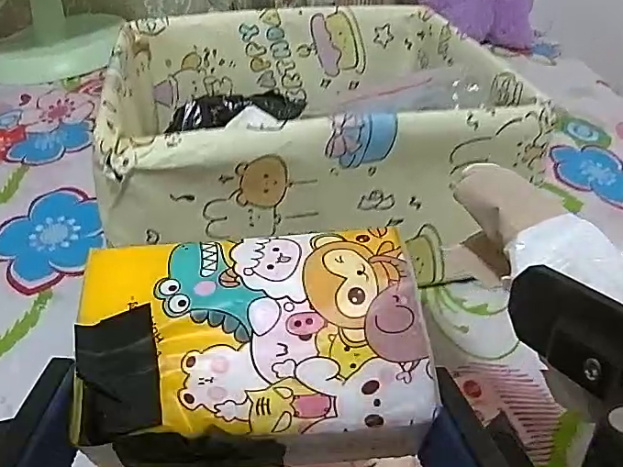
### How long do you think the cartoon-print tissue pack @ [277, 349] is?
close to 72 mm

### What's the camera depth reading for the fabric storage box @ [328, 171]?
The depth is 212 mm.

